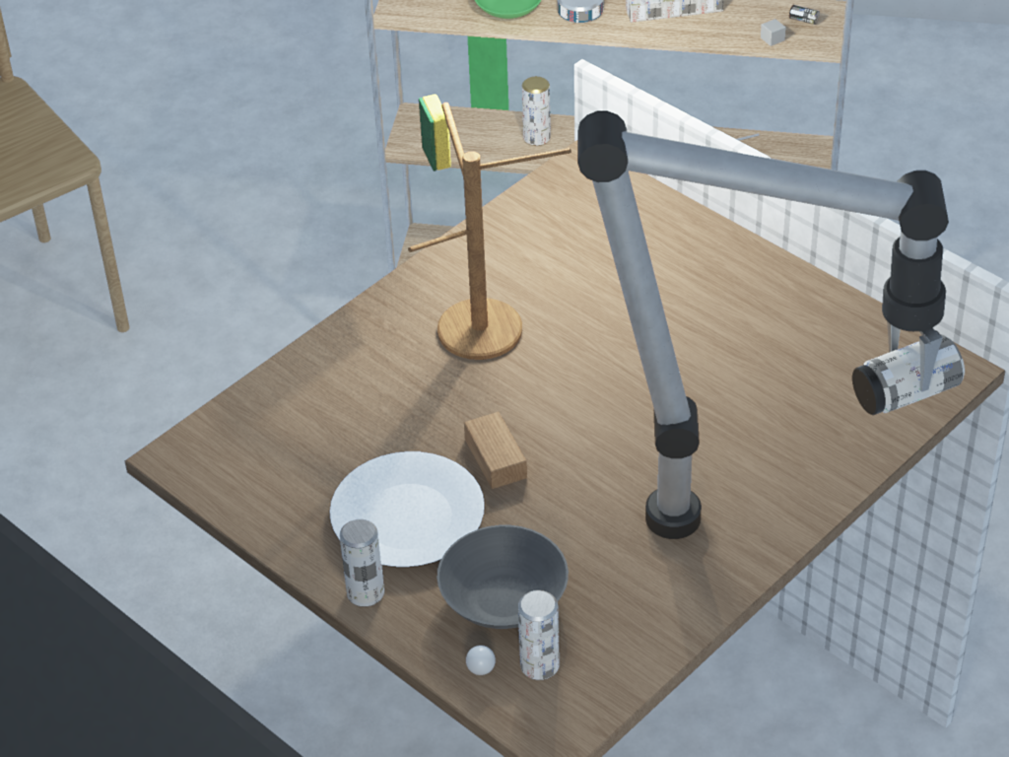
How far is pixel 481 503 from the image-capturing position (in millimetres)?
3201

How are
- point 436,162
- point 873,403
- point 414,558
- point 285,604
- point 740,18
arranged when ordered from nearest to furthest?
point 873,403
point 414,558
point 436,162
point 740,18
point 285,604

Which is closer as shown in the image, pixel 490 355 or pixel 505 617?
pixel 505 617

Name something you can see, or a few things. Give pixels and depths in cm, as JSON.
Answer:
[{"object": "jar", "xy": [903, 378], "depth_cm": 293.7}, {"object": "can", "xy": [538, 635], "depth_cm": 292.3}]

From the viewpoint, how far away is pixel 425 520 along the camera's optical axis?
3.20 meters

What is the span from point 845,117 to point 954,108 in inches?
10.49

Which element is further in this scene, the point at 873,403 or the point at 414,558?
the point at 414,558

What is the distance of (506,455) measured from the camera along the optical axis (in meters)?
3.24

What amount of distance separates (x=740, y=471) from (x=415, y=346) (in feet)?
1.86

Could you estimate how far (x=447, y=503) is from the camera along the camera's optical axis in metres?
3.23

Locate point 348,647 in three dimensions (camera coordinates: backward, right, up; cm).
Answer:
(-420.6, -29.9, -51.5)

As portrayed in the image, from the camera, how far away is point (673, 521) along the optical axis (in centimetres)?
314.7

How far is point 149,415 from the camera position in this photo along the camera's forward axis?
4.67 meters

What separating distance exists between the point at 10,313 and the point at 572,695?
2347 millimetres

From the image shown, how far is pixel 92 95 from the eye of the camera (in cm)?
547.9

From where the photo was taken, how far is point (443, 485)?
3.25 metres

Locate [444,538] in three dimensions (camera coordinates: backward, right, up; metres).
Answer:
(-3.174, -0.086, -0.232)

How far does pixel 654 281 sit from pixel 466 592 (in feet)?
1.81
